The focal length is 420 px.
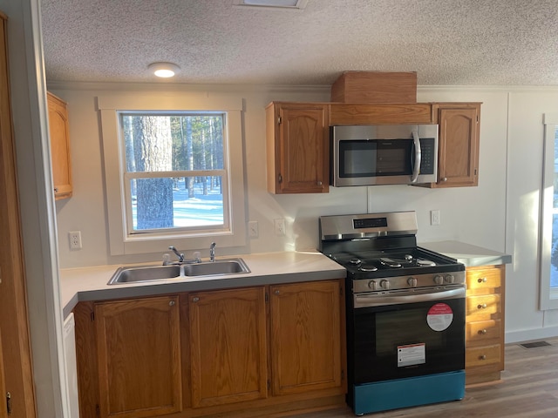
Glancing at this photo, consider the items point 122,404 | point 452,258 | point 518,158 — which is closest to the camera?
point 122,404

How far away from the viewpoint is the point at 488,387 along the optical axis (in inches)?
113

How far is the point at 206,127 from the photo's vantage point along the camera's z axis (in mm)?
3016

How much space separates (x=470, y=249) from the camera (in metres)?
3.07

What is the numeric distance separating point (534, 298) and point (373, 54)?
262 centimetres

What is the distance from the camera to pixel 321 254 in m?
2.99

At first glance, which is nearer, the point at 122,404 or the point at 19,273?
the point at 19,273

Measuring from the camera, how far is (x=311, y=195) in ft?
10.2

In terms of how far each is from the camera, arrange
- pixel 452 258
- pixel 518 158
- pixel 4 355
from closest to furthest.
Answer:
pixel 4 355
pixel 452 258
pixel 518 158

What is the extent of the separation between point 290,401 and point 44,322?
5.73ft

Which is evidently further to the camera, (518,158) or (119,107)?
(518,158)

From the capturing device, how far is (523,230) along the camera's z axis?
11.6 ft

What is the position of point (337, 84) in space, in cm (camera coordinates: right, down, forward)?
(40, -84, 288)

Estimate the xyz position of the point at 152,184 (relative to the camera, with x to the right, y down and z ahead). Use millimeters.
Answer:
(-891, -175, 2980)

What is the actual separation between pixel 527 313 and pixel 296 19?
318 cm

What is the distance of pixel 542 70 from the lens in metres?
2.84

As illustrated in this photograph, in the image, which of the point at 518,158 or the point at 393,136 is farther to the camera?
the point at 518,158

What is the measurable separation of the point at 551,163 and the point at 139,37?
10.8 feet

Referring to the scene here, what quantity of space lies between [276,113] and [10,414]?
2.06 m

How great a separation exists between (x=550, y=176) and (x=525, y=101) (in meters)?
0.66

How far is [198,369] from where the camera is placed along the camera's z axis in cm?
244

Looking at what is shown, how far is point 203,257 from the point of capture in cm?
299

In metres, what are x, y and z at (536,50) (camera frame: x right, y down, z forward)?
(1.44, -0.89, 2.38)
